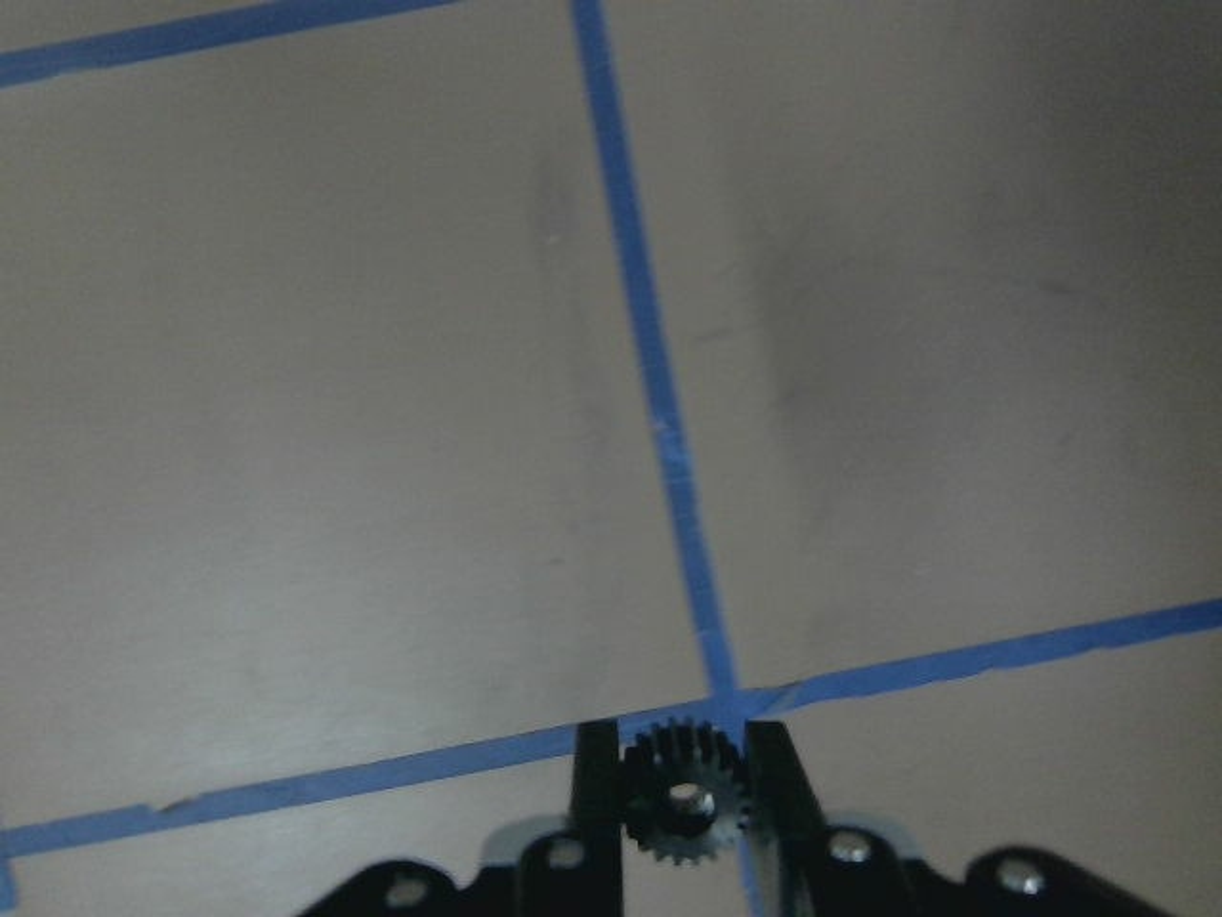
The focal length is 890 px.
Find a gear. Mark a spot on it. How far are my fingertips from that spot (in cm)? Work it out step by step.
Where the fingertips would meet: pixel (680, 778), depth ~ 16.0 cm
Gear: pixel (684, 807), depth ~ 13.6 cm
Forward = object depth - fingertip depth = 13.6 - 16.0 = -2.4 cm
Right of the fingertips ~ -0.1 cm
Down from the fingertips ~ -0.4 cm
Straight-line distance = sqrt(forward**2 + right**2 + down**2) = sqrt((-2.4)**2 + (-0.1)**2 + (-0.4)**2) = 2.4 cm
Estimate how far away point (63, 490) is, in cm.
27.9
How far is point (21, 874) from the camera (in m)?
0.29
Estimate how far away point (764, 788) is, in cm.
13.0
